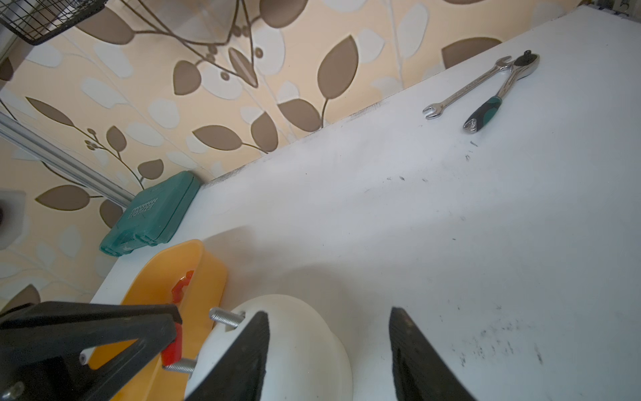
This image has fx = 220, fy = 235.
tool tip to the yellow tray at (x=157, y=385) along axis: 6.5 centimetres
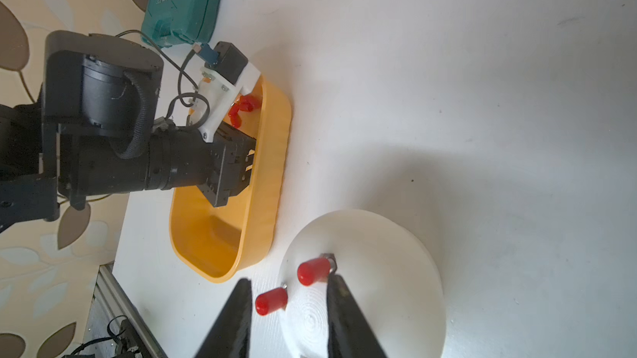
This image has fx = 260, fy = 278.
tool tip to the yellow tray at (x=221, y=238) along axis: 23.3 centimetres
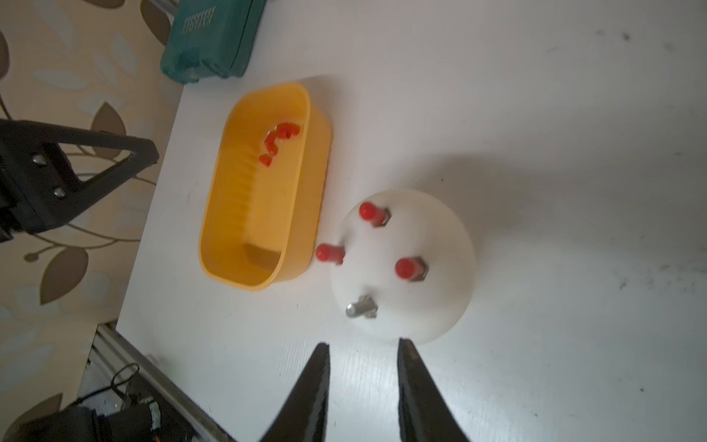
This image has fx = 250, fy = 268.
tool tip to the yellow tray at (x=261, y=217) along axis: 28.4 centimetres
